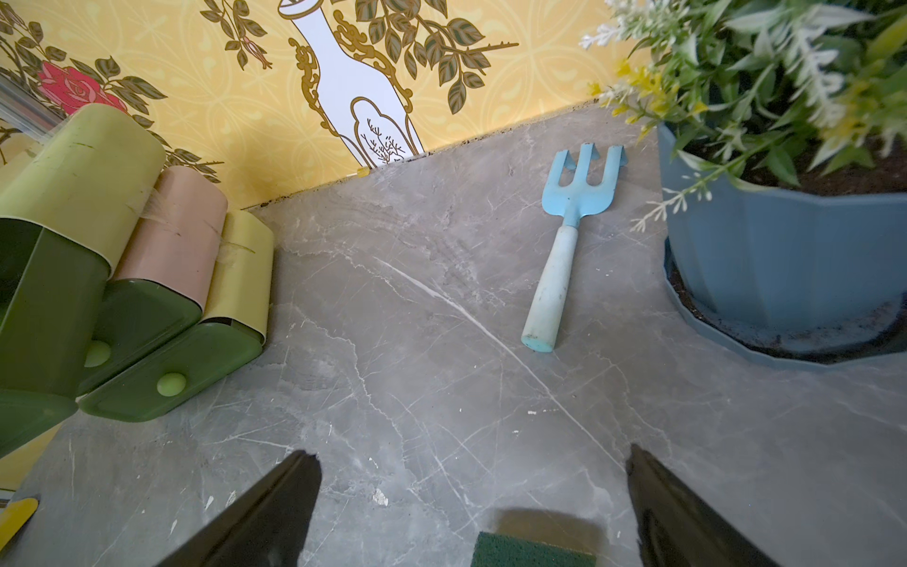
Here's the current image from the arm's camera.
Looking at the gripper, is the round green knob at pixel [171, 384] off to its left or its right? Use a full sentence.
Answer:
Horizontally, the round green knob at pixel [171, 384] is offset from the gripper to the left.
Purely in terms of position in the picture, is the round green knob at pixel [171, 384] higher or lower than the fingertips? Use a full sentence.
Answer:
In the picture, the round green knob at pixel [171, 384] appears higher than the fingertips.
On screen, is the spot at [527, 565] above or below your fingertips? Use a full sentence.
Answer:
The spot at [527, 565] appears below the fingertips in the photo.
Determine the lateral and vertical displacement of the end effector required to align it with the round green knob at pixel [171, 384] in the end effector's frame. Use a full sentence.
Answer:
The in-plane displacement from the gripper axis to the round green knob at pixel [171, 384] amounts to 331 millimeters to the left and 165 millimeters down.
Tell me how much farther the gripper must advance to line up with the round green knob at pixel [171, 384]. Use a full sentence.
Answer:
Along where the gripper points, the separation between its tips and the round green knob at pixel [171, 384] is 208 millimeters.
